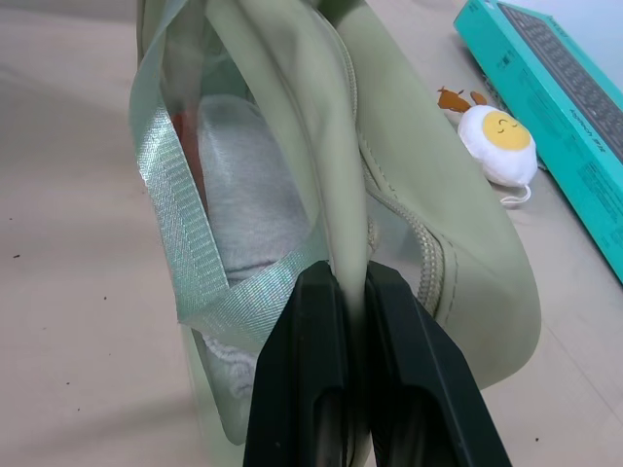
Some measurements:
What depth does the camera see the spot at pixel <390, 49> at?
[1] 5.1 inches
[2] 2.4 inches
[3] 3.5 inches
1
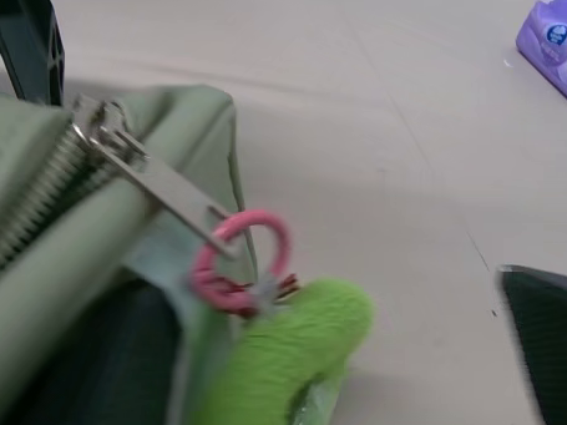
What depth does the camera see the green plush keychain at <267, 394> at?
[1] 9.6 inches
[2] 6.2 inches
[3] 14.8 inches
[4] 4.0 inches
4
